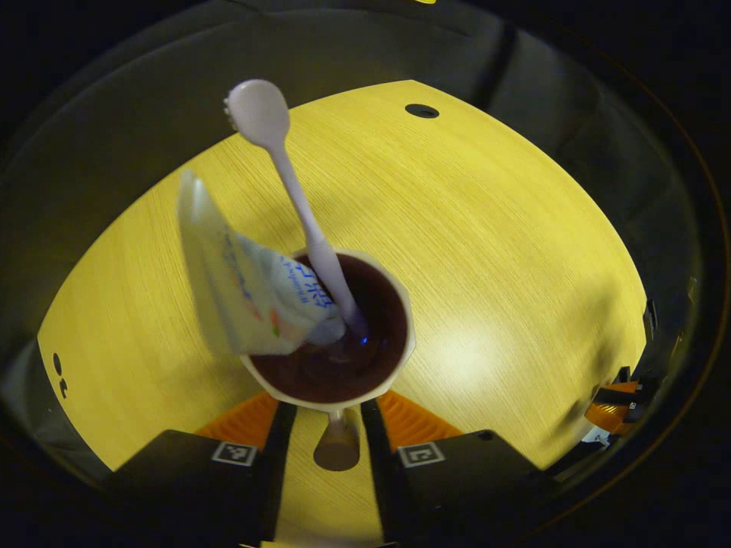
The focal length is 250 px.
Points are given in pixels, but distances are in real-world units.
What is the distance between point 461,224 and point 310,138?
21.7 centimetres

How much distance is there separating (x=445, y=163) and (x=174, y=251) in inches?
13.29

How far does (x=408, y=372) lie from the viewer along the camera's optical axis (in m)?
0.188

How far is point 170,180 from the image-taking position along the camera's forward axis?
9.29 inches

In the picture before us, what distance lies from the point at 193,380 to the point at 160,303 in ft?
0.329

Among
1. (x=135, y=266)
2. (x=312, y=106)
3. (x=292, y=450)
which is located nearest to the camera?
(x=292, y=450)

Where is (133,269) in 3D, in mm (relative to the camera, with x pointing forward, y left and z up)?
(196, 278, 8)

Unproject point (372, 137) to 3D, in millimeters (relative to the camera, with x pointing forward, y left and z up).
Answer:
(266, -16, 196)

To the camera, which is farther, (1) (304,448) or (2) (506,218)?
(2) (506,218)

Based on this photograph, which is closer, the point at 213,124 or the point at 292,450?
the point at 292,450

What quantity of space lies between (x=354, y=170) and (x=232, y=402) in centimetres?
29.5

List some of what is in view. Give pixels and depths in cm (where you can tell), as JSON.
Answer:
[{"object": "white plastic toothbrush", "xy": [294, 190]}, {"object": "cup", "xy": [333, 377]}, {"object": "table", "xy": [491, 251], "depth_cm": 22.6}]

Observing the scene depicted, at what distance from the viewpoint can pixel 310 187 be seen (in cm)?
23.7

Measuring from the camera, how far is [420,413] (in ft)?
0.336

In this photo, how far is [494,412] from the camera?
0.583 ft

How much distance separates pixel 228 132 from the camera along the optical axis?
0.256 meters

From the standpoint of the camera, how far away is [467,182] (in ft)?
0.824

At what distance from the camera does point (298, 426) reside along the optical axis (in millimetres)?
166
